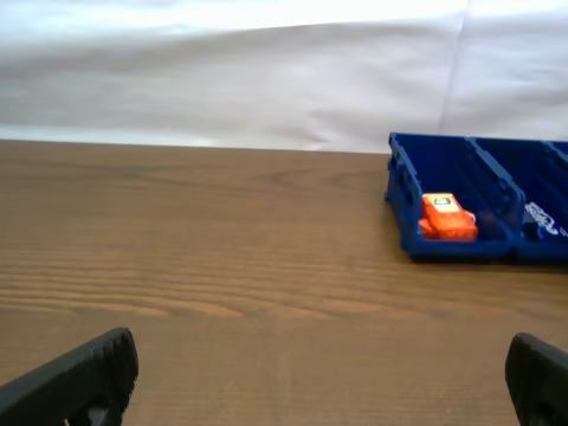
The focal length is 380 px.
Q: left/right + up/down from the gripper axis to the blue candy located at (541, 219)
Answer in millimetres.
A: To line the gripper up with the blue candy located at (541, 219) in its own frame, it should move 227 millimetres to the right and 116 millimetres down.
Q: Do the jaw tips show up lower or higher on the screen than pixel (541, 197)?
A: In the photo, the jaw tips appear lower than pixel (541, 197).
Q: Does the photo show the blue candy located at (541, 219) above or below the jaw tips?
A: The blue candy located at (541, 219) appears above the jaw tips in the photo.
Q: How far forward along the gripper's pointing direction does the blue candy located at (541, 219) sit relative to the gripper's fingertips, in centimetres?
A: The blue candy located at (541, 219) is 31 centimetres ahead.
